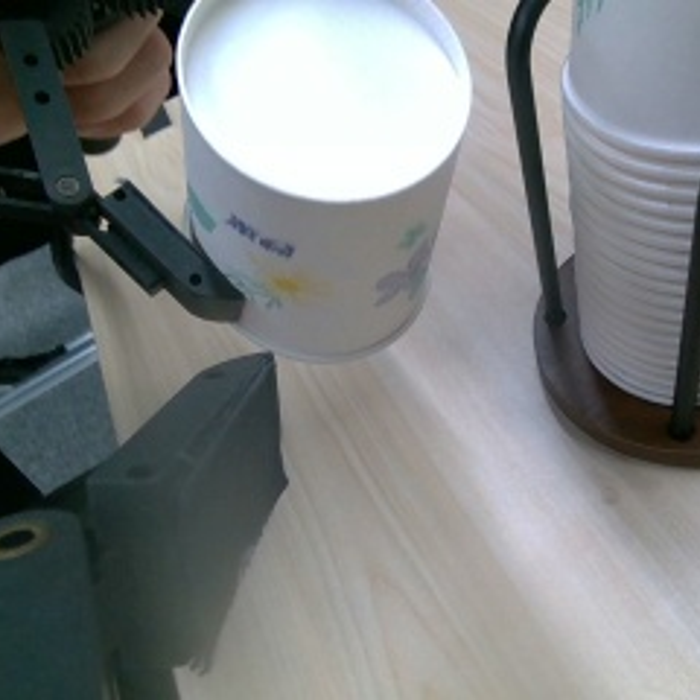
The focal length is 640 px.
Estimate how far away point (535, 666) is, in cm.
18.3
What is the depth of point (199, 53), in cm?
11.8
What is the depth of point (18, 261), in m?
1.417
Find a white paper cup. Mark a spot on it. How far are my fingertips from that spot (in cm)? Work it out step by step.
Where the fingertips would meet: pixel (498, 386), depth: about 11.2 cm
White paper cup: pixel (322, 80), depth: about 12.3 cm
Ahead = object depth - fingertip depth = 12.3 - 11.2 = 1.1 cm
Right of the fingertips: about -3.3 cm
Down from the fingertips: about -5.9 cm
Distance = sqrt(ahead^2 + right^2 + down^2) = sqrt(1.1^2 + (-3.3)^2 + (-5.9)^2) = 6.8 cm
